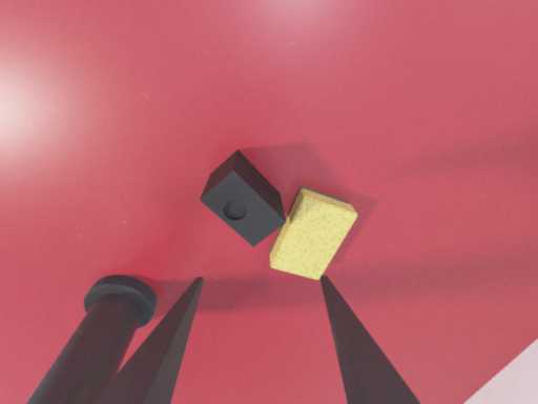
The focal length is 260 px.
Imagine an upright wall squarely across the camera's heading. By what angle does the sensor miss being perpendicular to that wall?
27°
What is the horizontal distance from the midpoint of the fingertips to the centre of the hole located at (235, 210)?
2 cm
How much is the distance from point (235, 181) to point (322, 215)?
11 cm
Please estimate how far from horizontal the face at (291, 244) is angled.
0°
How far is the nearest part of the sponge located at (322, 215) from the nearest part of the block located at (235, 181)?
2 cm
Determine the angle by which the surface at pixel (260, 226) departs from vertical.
90°
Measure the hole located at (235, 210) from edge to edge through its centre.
2 cm
